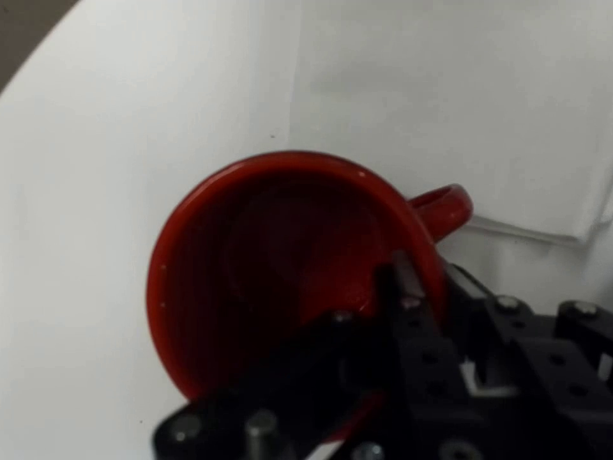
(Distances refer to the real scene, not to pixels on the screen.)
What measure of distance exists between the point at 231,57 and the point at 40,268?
6.14 inches

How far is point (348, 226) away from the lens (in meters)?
0.201

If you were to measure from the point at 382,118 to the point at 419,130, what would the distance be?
1.8 centimetres

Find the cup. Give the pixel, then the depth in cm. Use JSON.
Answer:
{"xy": [267, 268], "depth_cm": 20.7}

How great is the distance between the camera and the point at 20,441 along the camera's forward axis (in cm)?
28.0

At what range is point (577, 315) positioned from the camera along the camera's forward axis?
11.6 cm

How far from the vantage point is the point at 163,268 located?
159 mm

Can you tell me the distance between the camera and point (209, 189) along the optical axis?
0.154 metres

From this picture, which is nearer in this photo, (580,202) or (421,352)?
(421,352)

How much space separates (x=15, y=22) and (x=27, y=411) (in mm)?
981

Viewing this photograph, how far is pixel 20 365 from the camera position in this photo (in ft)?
0.901

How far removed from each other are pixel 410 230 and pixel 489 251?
108 millimetres

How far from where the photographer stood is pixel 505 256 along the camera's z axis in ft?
0.773

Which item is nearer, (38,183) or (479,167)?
(479,167)

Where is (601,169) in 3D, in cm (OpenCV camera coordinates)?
(13.5, -2.8, 20.7)

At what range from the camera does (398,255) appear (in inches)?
6.37

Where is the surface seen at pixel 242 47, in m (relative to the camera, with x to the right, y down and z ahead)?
(-0.032, -0.093, 0.242)

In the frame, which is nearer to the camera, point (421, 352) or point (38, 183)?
point (421, 352)
